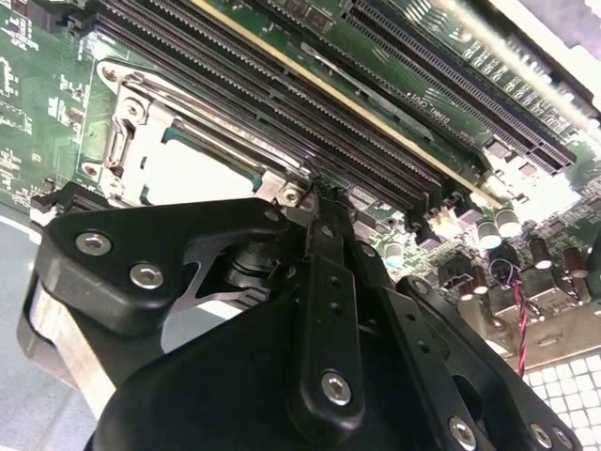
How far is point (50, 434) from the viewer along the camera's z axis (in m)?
0.164

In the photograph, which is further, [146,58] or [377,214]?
[377,214]

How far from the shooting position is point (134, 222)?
80 millimetres

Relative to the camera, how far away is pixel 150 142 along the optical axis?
146mm

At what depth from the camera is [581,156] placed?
0.419ft

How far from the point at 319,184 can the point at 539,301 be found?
111 mm

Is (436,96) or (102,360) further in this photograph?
(436,96)

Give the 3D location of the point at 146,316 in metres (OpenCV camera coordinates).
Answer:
(-0.027, 0.017, 0.067)

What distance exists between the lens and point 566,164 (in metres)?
0.121

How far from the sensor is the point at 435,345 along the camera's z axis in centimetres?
8.3

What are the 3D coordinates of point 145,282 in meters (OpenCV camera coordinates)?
(-0.029, 0.011, 0.069)

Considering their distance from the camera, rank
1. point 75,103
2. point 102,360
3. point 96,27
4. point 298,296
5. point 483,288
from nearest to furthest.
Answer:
1. point 102,360
2. point 298,296
3. point 96,27
4. point 75,103
5. point 483,288

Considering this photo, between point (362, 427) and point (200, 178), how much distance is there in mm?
117

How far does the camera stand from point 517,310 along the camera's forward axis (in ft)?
0.560

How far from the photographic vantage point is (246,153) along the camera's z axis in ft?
0.483

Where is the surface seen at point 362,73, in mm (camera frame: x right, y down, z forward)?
(20, -48, 119)

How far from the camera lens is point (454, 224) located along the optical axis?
13.7 cm

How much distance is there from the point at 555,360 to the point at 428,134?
0.118 meters

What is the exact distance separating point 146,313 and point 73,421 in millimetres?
150

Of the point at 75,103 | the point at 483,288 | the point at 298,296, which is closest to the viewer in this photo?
the point at 298,296

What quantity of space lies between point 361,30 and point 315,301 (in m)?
0.075

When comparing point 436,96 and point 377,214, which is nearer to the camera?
point 436,96

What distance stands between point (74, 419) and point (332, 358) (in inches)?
6.52
